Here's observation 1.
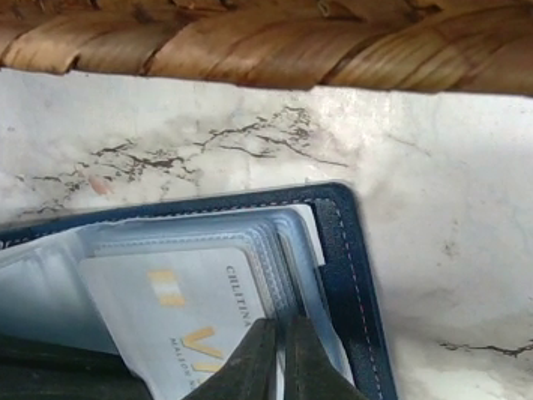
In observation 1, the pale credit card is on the left.
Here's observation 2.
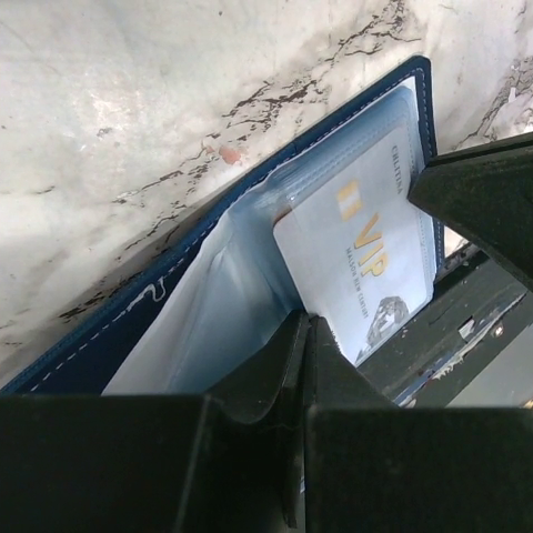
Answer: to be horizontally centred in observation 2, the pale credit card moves left.
